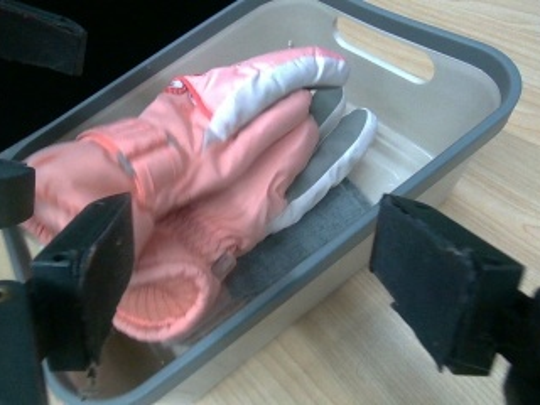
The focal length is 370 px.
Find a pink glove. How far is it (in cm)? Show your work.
Location: (211, 230)
Endpoints: (129, 335), (310, 102)
Apparent size = √((310 − 129)² + (335 − 102)²) = 295 px
Real size ≈ 15.0 cm
Depth = focal length × real size ÷ apparent size = 370 × 15.0 ÷ 295 = 18.8 cm
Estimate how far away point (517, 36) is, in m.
0.298
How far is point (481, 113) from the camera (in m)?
0.201
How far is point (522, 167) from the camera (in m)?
0.239
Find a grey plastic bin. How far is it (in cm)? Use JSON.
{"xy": [442, 113], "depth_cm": 22.8}
